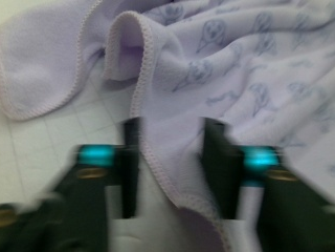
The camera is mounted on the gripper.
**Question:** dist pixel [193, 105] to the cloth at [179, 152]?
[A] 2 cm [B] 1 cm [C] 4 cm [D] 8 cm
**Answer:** [C] 4 cm

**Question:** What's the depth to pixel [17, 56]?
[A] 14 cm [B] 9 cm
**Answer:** [A] 14 cm

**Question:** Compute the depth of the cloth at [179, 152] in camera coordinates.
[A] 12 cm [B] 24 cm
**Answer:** [A] 12 cm

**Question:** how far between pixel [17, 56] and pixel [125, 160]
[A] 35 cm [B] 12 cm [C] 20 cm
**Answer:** [B] 12 cm

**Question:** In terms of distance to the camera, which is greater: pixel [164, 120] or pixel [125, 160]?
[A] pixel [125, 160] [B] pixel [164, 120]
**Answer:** [B] pixel [164, 120]

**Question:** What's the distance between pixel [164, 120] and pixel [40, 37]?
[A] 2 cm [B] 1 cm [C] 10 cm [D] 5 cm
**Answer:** [C] 10 cm

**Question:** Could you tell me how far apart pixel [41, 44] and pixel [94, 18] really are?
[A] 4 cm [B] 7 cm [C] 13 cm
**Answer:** [A] 4 cm

